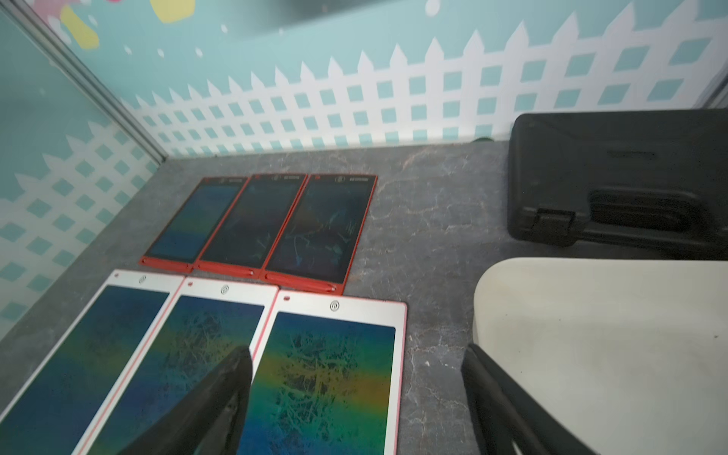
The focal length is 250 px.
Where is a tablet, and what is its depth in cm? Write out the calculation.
Location: (236, 253)
Opposite edges: (224, 274), (275, 174)
Size in pixels = √((275 − 224)² + (274 − 174)²) = 112 px
Physical size ≈ 21.9 cm
Distance from the camera = focal length × physical size / size in pixels = 250 × 21.9 / 112 = 48.9 cm
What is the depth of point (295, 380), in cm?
30.3
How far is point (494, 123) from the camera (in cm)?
48.1
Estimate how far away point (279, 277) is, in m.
0.40
